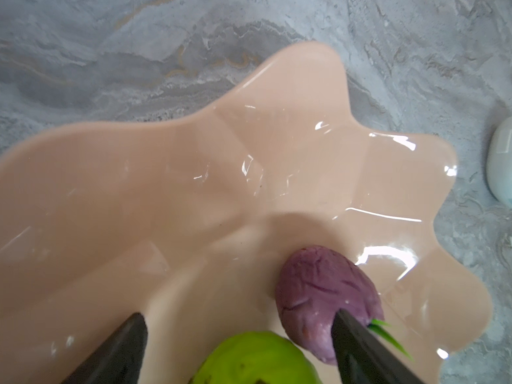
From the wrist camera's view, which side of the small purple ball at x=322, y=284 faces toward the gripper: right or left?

left

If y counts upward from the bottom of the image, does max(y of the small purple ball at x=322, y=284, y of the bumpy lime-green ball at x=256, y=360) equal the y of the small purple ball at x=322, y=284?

yes

